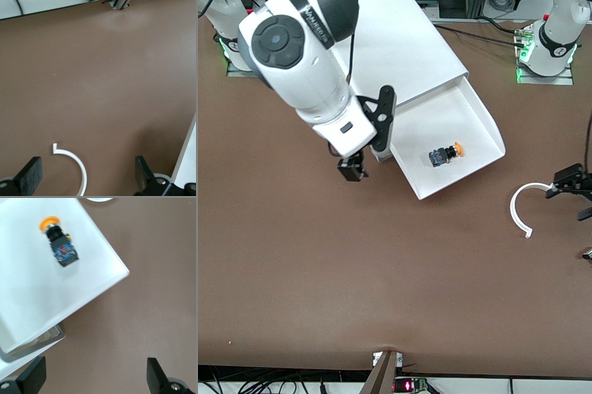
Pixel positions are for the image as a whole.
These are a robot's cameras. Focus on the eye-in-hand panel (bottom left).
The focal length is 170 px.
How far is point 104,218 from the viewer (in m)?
0.540

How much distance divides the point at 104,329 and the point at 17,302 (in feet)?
0.858

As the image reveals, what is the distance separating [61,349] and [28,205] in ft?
1.232

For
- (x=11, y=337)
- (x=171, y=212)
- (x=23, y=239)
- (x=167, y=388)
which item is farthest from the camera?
(x=171, y=212)

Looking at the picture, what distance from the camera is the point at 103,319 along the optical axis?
1.665 feet

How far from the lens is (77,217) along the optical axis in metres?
0.326

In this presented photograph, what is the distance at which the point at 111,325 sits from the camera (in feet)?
1.648

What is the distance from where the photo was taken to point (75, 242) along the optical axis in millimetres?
321

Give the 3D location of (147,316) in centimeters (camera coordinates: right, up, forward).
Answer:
(14.5, -6.0, 49.2)

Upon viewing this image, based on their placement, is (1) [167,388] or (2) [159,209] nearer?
(1) [167,388]

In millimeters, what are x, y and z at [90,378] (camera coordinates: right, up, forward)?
(-21, -239, 494)

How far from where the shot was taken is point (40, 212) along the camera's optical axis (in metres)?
0.336

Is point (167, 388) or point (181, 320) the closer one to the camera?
point (167, 388)

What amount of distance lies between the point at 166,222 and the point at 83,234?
12.77 inches

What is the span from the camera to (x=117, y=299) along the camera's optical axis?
508mm

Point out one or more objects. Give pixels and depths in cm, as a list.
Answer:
- drawer [19,289]: 32.2 cm
- button [58,240]: 29.5 cm

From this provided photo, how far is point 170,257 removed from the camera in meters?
0.500

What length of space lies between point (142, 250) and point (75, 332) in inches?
12.40
